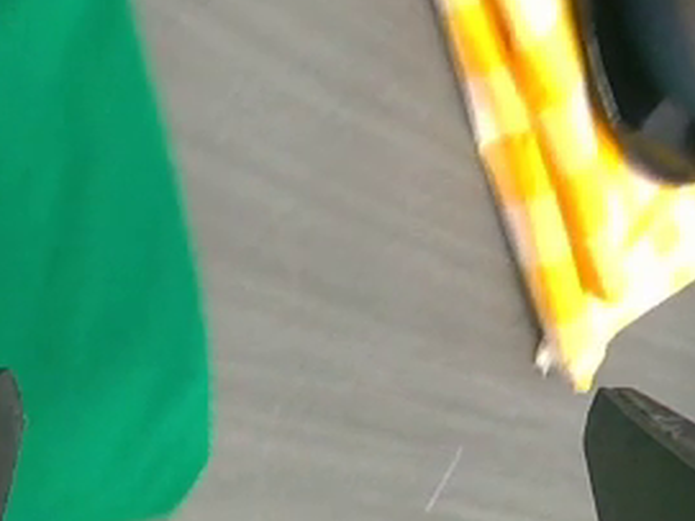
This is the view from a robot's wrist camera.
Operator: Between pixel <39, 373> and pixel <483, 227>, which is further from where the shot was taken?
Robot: The farther one is pixel <483, 227>.
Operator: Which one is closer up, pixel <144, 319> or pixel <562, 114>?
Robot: The closer one is pixel <144, 319>.
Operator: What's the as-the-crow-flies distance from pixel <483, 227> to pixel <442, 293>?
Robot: Best guess: 35 millimetres.
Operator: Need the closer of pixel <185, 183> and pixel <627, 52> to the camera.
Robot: It looks like pixel <185, 183> is nearer.
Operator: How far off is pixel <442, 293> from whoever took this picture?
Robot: I'd estimate 377 millimetres.
